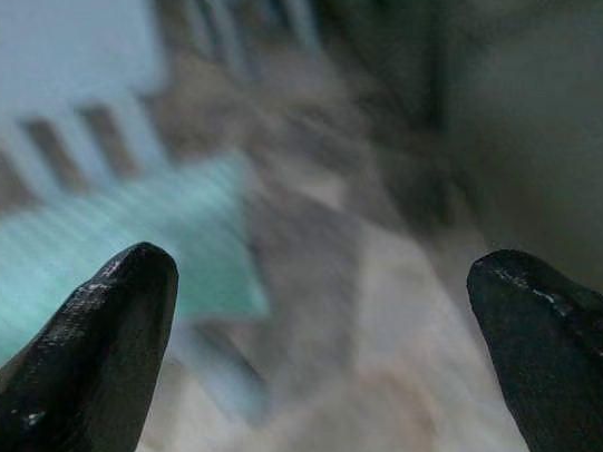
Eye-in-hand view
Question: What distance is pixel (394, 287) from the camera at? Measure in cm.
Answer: approximately 85.0cm

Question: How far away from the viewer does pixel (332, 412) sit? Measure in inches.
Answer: approximately 29.5in

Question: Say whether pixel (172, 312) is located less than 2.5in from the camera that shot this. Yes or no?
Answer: no

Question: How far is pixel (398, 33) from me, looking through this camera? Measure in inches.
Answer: approximately 36.2in

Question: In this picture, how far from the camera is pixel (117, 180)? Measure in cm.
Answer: approximately 68.5cm

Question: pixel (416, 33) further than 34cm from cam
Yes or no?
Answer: yes

